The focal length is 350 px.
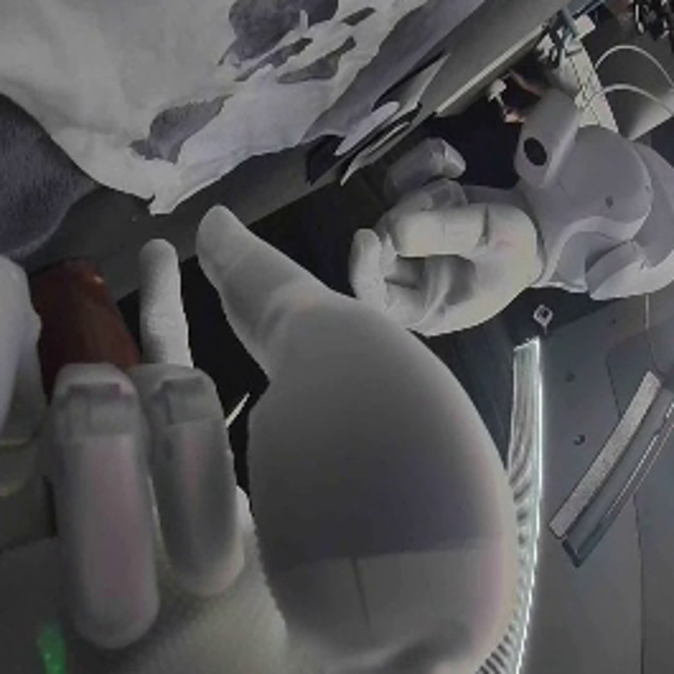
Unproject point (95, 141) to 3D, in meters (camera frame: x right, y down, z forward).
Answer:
(-0.069, -0.048, 0.077)

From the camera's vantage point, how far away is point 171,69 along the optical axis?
79 mm

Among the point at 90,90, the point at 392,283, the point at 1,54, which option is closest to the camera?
the point at 1,54

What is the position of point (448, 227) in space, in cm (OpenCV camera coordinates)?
(7.0, -5.2, 20.6)

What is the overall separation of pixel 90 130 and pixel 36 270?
0.292 feet

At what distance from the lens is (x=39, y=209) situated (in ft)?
0.259

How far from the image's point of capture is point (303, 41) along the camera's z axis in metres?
0.128

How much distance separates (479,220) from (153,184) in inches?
7.51

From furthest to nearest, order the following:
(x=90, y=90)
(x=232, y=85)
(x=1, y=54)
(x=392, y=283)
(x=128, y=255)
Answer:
(x=392, y=283) > (x=128, y=255) > (x=232, y=85) > (x=90, y=90) > (x=1, y=54)

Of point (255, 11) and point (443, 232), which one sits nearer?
point (255, 11)

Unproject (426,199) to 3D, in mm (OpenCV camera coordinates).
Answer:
(63, -73, 228)

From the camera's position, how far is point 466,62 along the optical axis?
1.346 feet

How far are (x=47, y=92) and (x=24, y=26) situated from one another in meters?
0.015

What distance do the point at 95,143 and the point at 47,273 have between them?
0.080 meters

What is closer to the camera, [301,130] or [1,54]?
[1,54]

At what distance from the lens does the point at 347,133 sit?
335 millimetres

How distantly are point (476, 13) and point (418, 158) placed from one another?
0.460 feet

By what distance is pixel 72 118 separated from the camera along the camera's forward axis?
56 millimetres

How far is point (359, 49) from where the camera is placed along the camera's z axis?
0.567 ft

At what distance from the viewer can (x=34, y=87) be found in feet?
0.130

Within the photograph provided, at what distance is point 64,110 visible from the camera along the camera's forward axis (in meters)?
0.051

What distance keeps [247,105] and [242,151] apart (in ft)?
0.154

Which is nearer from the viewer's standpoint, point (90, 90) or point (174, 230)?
point (90, 90)
